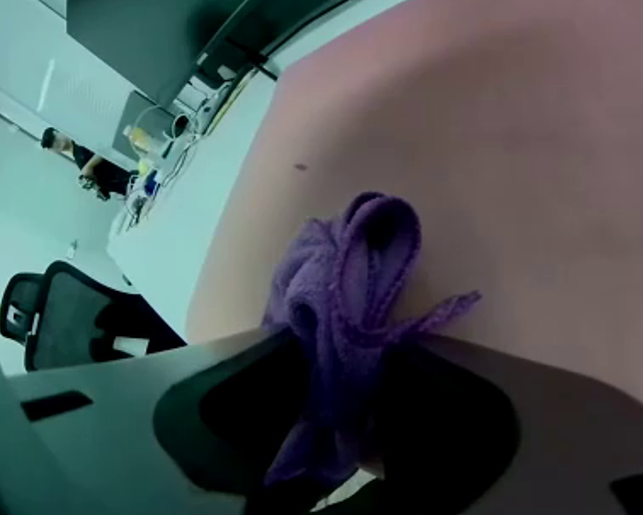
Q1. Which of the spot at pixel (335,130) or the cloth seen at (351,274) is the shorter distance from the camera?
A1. the cloth seen at (351,274)

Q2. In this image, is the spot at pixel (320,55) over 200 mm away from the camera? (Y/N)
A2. Y

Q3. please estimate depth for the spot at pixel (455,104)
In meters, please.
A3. 0.126 m

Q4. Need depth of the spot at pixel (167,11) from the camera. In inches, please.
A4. 11.0 in

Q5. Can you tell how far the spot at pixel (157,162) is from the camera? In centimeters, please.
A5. 62.0 cm

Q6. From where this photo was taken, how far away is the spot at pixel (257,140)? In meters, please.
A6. 0.300 m

